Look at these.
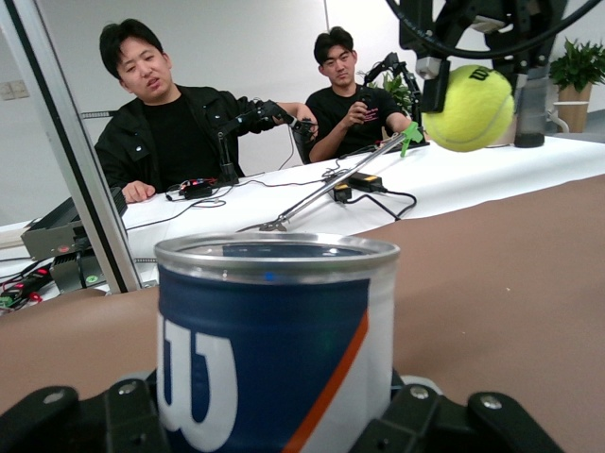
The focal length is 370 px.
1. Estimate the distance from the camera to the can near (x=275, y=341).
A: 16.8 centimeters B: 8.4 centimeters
B: 8.4 centimeters
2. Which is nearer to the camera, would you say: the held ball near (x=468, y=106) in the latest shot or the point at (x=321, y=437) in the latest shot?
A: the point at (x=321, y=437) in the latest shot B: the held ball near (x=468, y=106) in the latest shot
A: the point at (x=321, y=437) in the latest shot
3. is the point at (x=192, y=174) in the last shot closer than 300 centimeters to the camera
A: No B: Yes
B: Yes
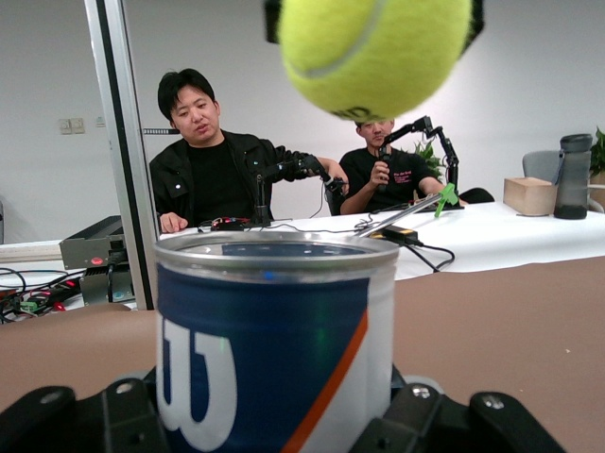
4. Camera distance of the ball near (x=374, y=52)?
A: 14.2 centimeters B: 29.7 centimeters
A: 14.2 centimeters
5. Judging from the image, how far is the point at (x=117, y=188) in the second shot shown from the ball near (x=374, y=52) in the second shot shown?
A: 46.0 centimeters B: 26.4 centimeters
A: 46.0 centimeters
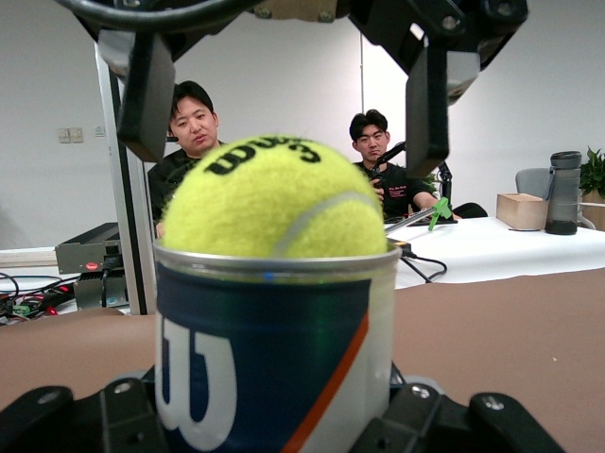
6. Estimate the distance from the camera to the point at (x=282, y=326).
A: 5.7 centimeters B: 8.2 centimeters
B: 8.2 centimeters
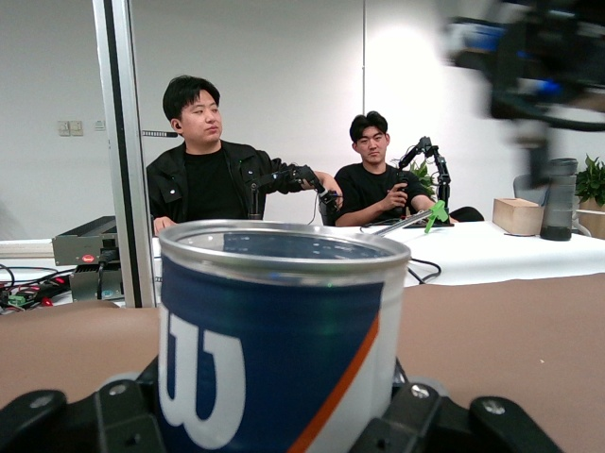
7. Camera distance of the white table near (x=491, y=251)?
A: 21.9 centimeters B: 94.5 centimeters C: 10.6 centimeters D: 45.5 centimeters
B: 94.5 centimeters
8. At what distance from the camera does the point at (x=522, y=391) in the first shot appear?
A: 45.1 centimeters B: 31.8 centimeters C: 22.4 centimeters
B: 31.8 centimeters
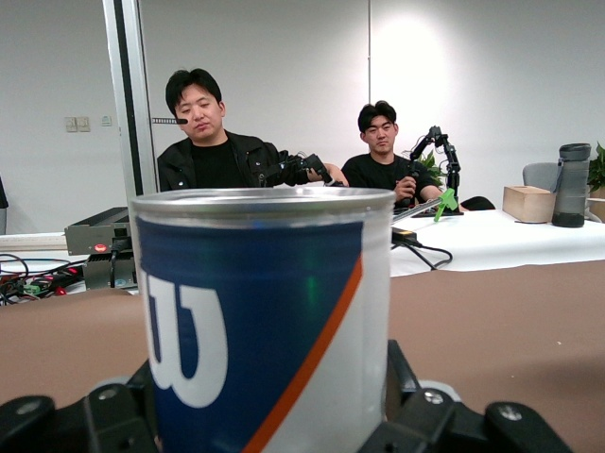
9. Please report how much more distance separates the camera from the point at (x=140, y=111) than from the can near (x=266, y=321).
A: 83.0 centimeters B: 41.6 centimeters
B: 41.6 centimeters
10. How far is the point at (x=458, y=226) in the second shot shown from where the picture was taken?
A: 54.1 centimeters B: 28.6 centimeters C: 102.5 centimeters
C: 102.5 centimeters
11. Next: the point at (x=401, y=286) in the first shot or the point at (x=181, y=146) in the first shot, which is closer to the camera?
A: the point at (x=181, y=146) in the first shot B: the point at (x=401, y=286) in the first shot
B: the point at (x=401, y=286) in the first shot
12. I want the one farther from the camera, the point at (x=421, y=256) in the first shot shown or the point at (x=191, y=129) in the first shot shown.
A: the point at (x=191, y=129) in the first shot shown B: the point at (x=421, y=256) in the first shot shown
A: the point at (x=191, y=129) in the first shot shown
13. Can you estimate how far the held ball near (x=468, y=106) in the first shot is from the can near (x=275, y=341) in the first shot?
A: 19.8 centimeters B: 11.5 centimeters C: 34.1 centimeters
C: 34.1 centimeters
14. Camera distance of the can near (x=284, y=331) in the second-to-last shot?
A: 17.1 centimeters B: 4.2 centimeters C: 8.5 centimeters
C: 8.5 centimeters
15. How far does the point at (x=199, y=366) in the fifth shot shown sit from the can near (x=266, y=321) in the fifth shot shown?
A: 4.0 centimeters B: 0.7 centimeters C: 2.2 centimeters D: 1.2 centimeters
C: 2.2 centimeters
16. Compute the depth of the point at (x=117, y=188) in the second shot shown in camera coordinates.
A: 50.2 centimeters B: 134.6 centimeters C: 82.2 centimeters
A: 50.2 centimeters
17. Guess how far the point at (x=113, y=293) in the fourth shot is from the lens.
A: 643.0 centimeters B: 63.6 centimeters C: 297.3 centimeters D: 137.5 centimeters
B: 63.6 centimeters
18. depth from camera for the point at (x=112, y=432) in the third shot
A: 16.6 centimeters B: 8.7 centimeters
B: 8.7 centimeters
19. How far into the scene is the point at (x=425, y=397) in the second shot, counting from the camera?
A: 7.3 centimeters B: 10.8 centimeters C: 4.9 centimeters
B: 10.8 centimeters
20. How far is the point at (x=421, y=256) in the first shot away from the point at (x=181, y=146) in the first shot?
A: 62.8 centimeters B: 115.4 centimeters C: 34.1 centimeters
B: 115.4 centimeters
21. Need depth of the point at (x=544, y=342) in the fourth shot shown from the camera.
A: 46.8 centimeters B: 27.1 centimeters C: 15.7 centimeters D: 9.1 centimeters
A: 46.8 centimeters
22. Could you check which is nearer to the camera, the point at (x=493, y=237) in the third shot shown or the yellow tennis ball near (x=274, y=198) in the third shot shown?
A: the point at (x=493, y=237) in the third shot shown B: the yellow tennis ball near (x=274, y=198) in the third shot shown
B: the yellow tennis ball near (x=274, y=198) in the third shot shown
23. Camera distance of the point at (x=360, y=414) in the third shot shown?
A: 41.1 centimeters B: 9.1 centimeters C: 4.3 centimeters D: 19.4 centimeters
B: 9.1 centimeters
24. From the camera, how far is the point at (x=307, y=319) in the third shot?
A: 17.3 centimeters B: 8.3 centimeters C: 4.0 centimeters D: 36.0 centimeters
B: 8.3 centimeters
